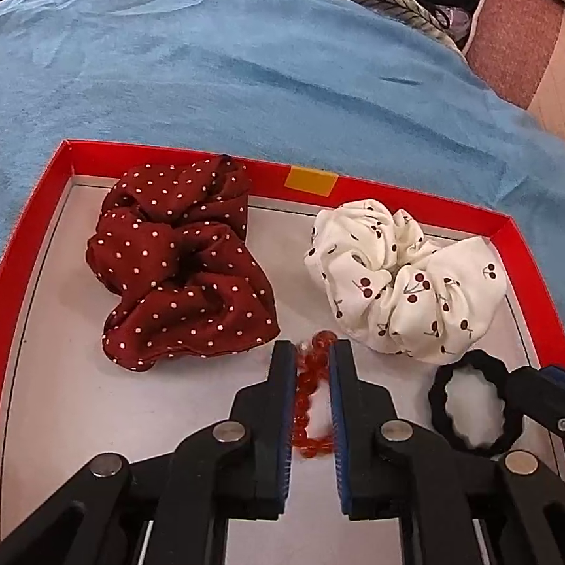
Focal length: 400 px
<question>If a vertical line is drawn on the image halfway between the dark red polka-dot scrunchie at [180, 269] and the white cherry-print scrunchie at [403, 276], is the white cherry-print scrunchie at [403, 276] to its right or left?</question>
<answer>right</answer>
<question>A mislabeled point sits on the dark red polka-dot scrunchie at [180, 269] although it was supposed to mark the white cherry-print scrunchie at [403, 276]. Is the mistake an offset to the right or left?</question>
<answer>left</answer>
